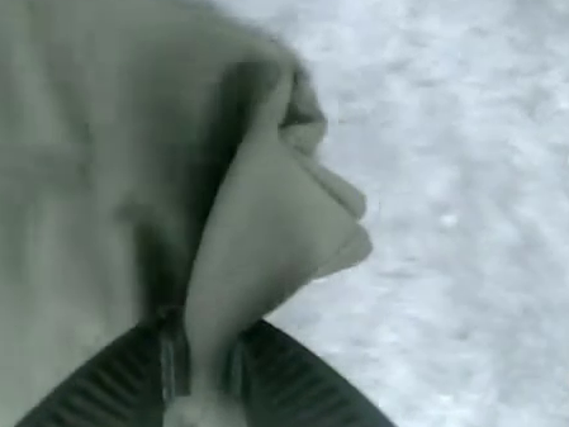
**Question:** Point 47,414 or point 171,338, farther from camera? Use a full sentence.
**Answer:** From the camera's viewpoint, the farther of point 47,414 and point 171,338 is point 171,338.

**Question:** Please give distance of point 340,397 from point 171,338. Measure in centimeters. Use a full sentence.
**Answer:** The distance from point 340,397 to point 171,338 is 3.8 cm.

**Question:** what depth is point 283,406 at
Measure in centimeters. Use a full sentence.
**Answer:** Relative to the camera, point 283,406 sits at a depth of 10.0 cm.

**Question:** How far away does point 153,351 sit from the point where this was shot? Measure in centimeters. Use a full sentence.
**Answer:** The picture puts point 153,351 at a depth of 11.3 cm.

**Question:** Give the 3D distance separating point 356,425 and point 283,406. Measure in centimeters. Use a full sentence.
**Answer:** Between point 356,425 and point 283,406, the distance is 1.3 cm.

